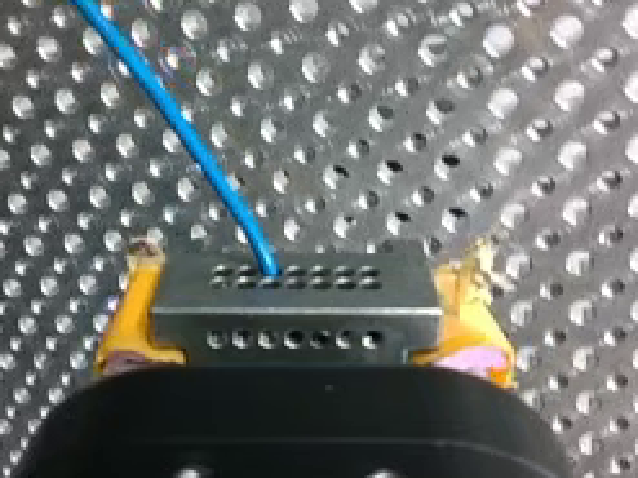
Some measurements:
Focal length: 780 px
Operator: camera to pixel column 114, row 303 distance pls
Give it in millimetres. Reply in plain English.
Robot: The camera is 335 mm from pixel column 114, row 303.
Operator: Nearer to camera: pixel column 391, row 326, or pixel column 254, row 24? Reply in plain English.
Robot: Pixel column 391, row 326.
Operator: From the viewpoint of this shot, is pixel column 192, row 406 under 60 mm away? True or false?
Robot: false
